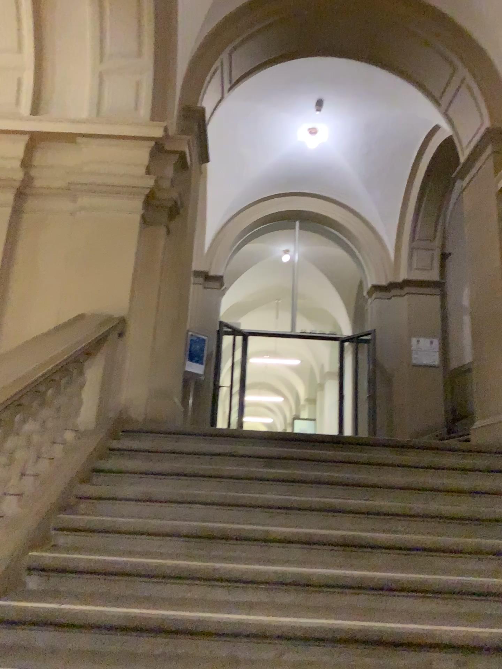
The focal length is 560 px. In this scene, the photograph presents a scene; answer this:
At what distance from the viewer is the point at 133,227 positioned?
4660 millimetres

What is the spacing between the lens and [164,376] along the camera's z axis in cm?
488

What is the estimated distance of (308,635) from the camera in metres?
2.35

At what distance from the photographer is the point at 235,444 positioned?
412 cm

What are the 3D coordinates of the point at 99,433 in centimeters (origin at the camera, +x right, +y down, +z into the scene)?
(-110, 73, 401)

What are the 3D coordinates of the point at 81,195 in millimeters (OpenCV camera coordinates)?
(-1450, -1159, 4719)

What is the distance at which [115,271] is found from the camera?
4570 mm

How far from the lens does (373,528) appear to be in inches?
123

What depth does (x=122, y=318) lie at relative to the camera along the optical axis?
4.47 metres

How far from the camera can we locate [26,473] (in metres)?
2.90

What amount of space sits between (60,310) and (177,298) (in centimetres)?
102

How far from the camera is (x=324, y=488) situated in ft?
11.6

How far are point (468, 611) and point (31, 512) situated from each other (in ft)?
7.07

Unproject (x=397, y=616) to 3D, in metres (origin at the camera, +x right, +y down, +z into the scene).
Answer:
(0.63, 1.23, 2.40)

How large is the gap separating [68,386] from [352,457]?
79.1 inches
